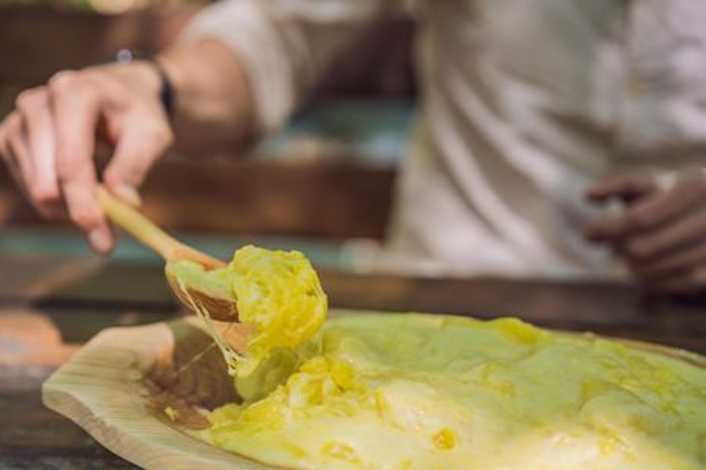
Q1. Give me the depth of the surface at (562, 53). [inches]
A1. 59.3 inches

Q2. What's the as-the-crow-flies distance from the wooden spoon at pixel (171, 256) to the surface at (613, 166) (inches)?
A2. 23.4 inches

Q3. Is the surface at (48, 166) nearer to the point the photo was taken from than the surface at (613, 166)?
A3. Yes

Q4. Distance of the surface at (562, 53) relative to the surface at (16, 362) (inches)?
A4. 25.3 inches

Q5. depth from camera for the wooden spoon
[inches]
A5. 42.0 inches

